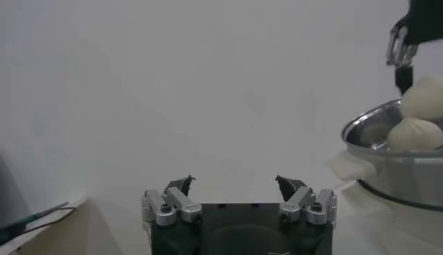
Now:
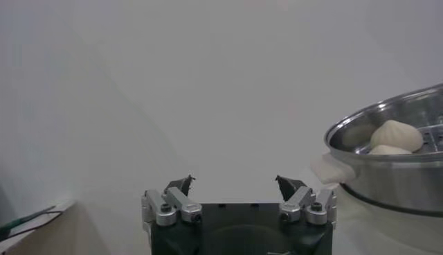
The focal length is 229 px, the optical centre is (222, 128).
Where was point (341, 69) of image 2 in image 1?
[355, 66]
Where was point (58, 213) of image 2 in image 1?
[71, 209]
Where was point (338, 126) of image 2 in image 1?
[354, 123]
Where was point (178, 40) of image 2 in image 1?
[190, 37]
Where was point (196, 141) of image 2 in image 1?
[208, 138]
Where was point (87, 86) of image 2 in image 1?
[99, 83]
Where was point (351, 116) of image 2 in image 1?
[368, 112]
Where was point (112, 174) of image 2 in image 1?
[123, 171]
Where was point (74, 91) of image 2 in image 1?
[86, 88]
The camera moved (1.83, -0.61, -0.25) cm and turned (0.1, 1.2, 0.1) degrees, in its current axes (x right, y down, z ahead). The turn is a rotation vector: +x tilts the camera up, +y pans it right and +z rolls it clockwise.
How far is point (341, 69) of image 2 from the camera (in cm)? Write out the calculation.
In image 1: (355, 66)
Lens distortion: small
With the camera's turn undone = (355, 66) rotated by (-0.1, -1.2, -0.1) degrees = (348, 67)
Parallax in x = 348 - 341 = 7 px, too small to triangulate
Depth by eye ≈ 59.3 cm
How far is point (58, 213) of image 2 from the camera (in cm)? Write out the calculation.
In image 1: (71, 209)
Lens distortion: small
With the camera's turn undone = (71, 209) rotated by (-0.1, -1.2, -0.1) degrees = (64, 211)
Parallax in x = 64 - 58 = 6 px, too small to triangulate
Depth by eye ≈ 58.5 cm
